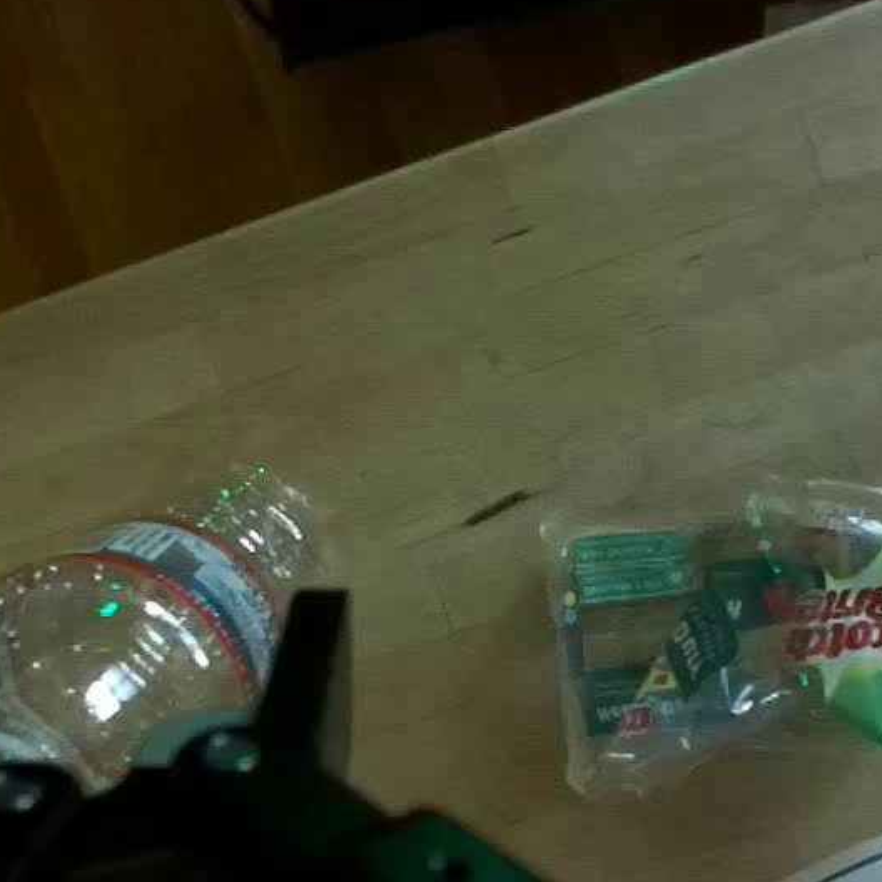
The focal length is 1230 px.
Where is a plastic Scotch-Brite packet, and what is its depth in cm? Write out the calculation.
Pixel: (750, 630)
Endpoints: (744, 491), (778, 724)
Apparent span = √((778 − 744)² + (724 − 491)²) = 235 px
Physical span ≈ 7.0 cm
Depth = focal length × physical span / apparent span = 1230 × 7.0 / 235 = 36.6 cm
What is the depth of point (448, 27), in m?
1.128
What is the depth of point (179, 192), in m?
1.241
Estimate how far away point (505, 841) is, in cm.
39.5
